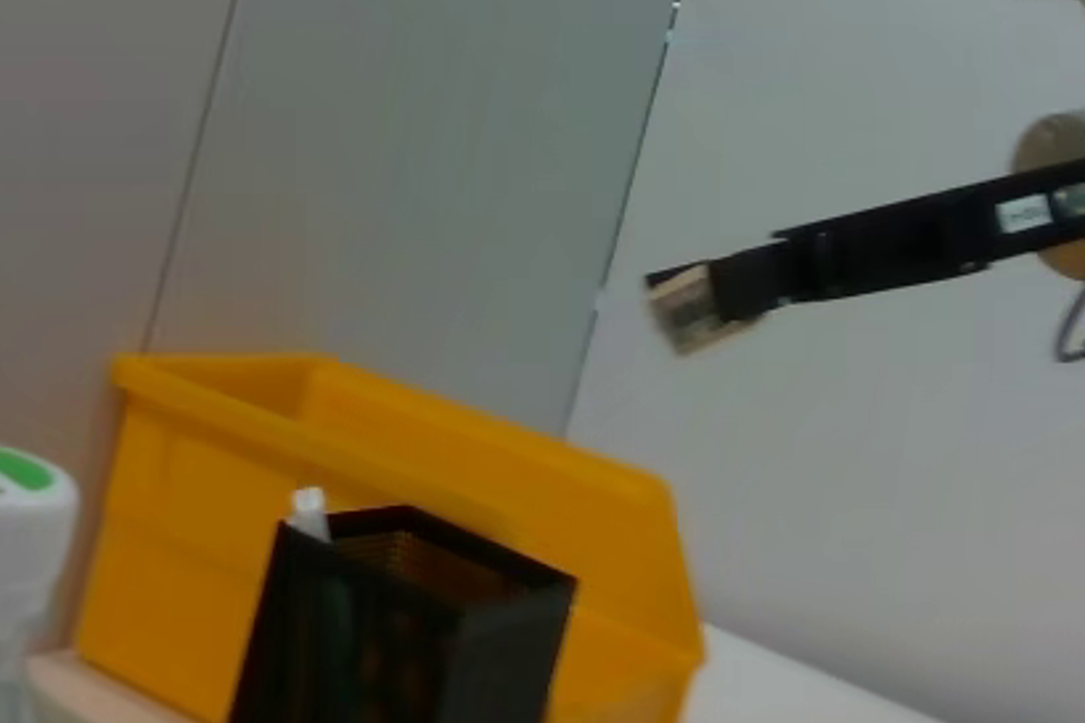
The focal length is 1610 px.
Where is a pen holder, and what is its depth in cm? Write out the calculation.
Position in the image: (406, 642)
Endpoints: (252, 631), (545, 703)
Apparent size = sqrt((545 - 252)^2 + (703 - 631)^2) = 302 px
Physical size: about 9.4 cm
Depth = focal length * physical size / apparent size = 1610 * 9.4 / 302 = 50.1 cm
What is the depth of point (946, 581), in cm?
89.5
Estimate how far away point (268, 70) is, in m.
0.672
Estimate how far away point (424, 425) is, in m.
0.705
